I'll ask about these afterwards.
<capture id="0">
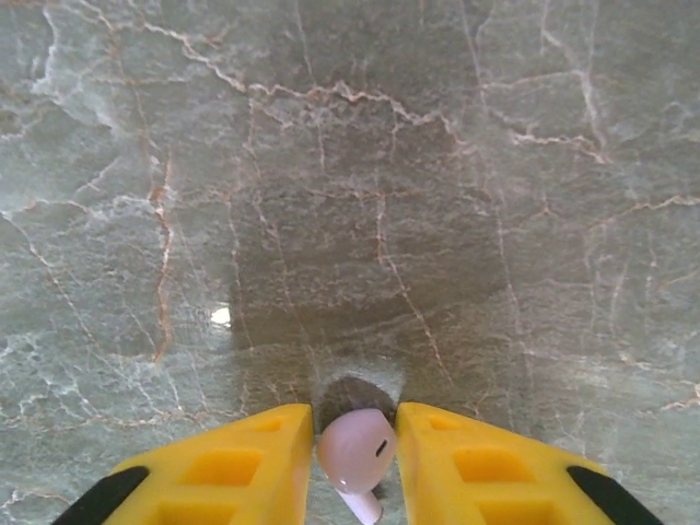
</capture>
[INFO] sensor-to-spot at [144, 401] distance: 93 mm
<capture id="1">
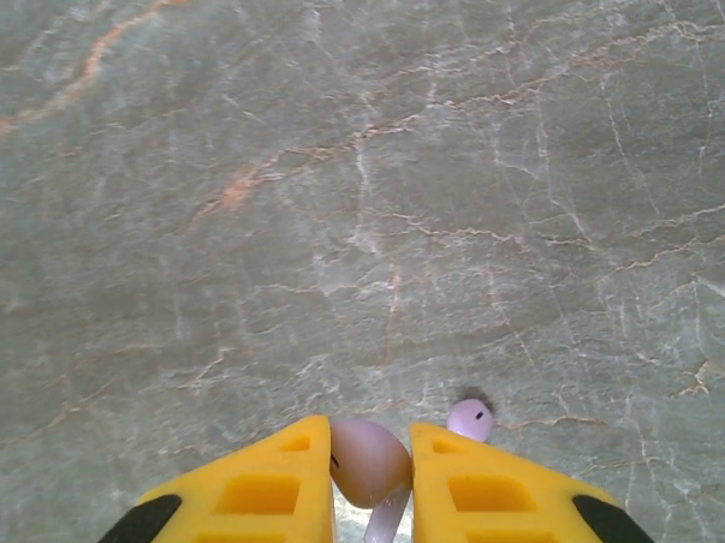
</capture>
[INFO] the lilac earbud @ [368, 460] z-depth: 84 mm
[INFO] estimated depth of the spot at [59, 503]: 254 mm
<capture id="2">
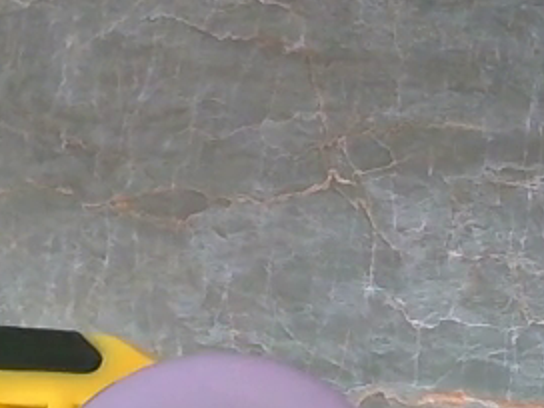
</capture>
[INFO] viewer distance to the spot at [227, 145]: 380 mm
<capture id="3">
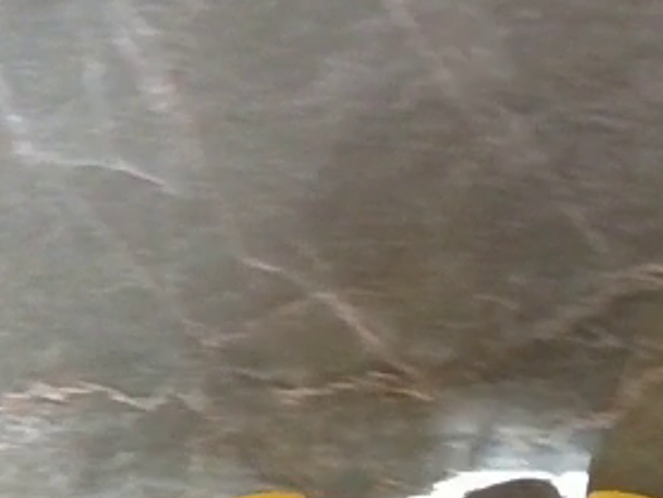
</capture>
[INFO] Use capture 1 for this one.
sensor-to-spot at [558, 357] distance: 165 mm
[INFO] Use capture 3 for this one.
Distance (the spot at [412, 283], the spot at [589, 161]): 21 mm
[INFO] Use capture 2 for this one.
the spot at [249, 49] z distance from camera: 382 mm
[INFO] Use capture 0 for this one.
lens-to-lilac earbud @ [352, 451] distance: 84 mm
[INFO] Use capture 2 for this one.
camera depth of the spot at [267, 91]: 373 mm
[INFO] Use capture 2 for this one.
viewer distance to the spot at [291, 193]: 356 mm
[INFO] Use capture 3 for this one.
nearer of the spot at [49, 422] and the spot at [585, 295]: The spot at [585, 295]
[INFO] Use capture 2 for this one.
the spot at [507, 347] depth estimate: 292 mm
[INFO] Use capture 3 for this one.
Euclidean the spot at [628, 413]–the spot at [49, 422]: 63 mm
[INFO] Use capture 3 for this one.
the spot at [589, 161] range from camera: 79 mm
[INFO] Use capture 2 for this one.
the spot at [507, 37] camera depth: 314 mm
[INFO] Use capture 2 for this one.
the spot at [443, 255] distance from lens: 312 mm
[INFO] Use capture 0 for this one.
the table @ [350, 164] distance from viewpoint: 70 mm
